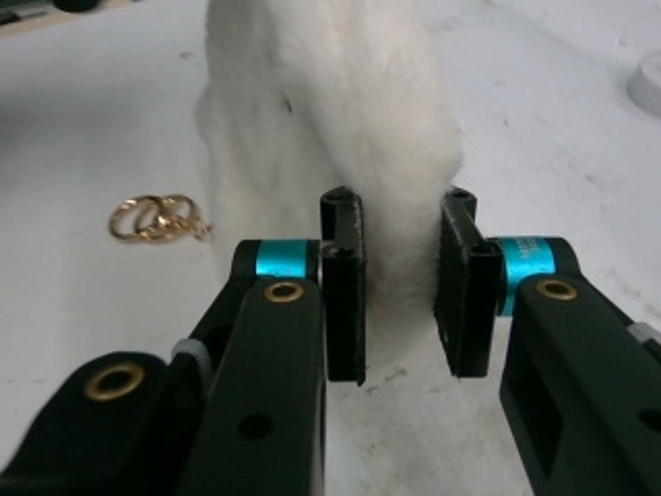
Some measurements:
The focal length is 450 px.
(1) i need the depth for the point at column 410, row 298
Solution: 11.4 cm
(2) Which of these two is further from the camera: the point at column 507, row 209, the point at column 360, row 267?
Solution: the point at column 507, row 209
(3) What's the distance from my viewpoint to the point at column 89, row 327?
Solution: 18.9 cm
